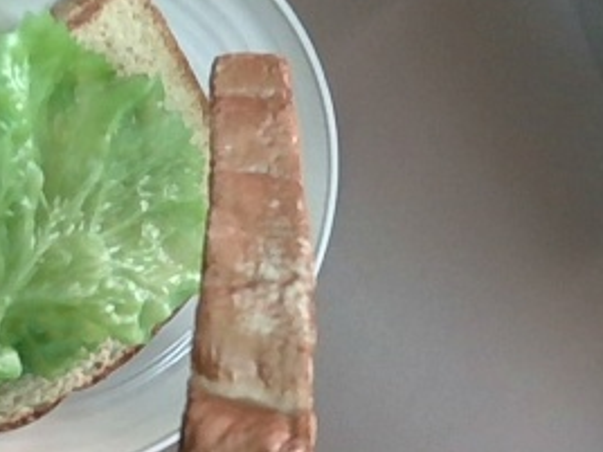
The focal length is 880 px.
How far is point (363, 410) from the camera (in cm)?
43.5
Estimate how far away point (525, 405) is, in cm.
51.9
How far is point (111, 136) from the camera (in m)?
0.259
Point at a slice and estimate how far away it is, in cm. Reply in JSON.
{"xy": [248, 426], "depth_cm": 10.9}
